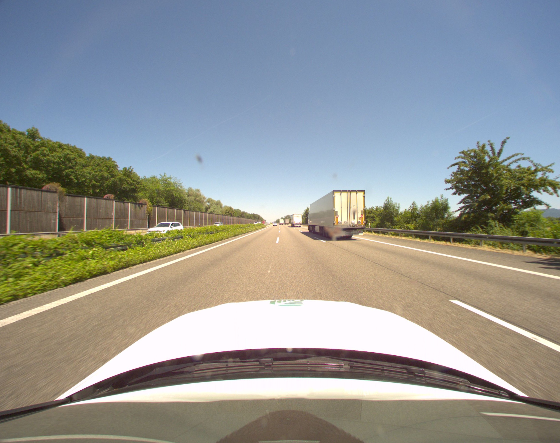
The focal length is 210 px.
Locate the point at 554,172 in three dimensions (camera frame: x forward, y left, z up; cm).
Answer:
(1287, -1660, 288)

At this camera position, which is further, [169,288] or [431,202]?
[431,202]

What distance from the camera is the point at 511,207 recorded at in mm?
13507

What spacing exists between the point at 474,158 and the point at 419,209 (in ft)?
24.0

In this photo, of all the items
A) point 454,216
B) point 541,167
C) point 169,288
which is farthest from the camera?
point 454,216

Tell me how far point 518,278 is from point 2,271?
12.4 meters

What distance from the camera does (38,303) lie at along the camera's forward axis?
422 cm

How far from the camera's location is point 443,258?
8.27 meters

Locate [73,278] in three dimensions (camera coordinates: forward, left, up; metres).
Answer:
(5.49, 5.50, -1.49)

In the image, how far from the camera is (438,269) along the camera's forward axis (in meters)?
6.45

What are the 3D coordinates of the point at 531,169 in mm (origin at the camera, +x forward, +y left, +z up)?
(14167, -16723, 3413)

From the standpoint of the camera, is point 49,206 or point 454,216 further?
point 49,206

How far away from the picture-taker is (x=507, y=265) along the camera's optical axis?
6871 mm

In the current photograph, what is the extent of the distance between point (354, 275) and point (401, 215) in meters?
22.7

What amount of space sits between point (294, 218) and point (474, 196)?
1928 inches

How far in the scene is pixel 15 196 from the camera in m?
21.0

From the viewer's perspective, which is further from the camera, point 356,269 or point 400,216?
point 400,216

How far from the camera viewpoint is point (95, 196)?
1396 inches

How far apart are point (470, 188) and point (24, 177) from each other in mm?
43237

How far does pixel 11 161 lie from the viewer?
69.8ft

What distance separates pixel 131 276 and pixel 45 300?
1.94 meters

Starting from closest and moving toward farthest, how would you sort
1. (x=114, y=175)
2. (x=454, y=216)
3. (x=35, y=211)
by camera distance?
(x=454, y=216) < (x=35, y=211) < (x=114, y=175)

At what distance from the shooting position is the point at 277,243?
50.6 feet
